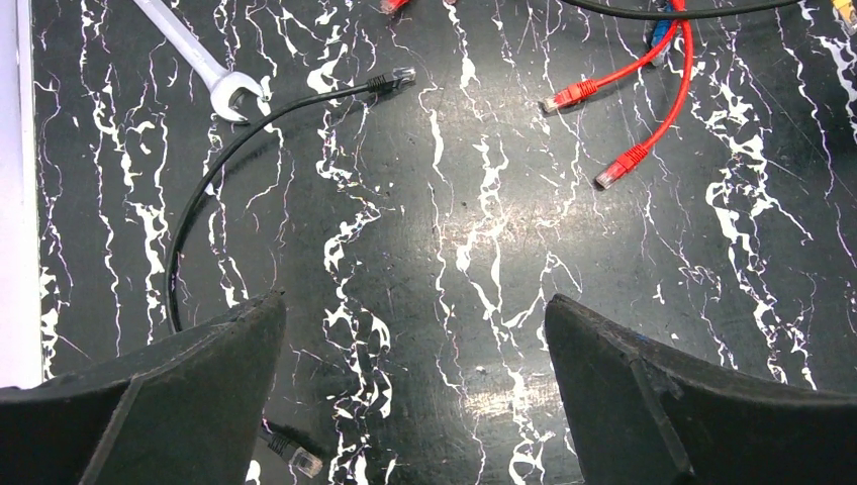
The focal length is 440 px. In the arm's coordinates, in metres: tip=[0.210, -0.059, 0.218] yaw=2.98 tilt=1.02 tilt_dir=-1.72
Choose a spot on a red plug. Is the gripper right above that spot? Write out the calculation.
Red plug: pixel (632, 157)
Where the gripper would land: (420, 304)
Error right in the picture: about 0.170 m
Error up in the picture: about 0.118 m
Picture right, in the arm's axes = (cos(yaw), sin(yaw)) = (cos(2.98), sin(2.98)) = (-0.987, 0.161)
Picture up, in the arm's axes = (-sin(yaw), cos(yaw)) = (-0.161, -0.987)
Move = error right * picture right + error up * picture up = 0.170 * (-0.987, 0.161) + 0.118 * (-0.161, -0.987) = (-0.187, -0.089) m
Goal = tip + move = (0.210, -0.059) + (-0.187, -0.089) = (0.023, -0.148) m
Length of the move = sqrt((-0.187)^2 + (-0.089)^2) = 0.207 m
Lined up (within 0.02 m)? 0.207 >= 0.02, so no
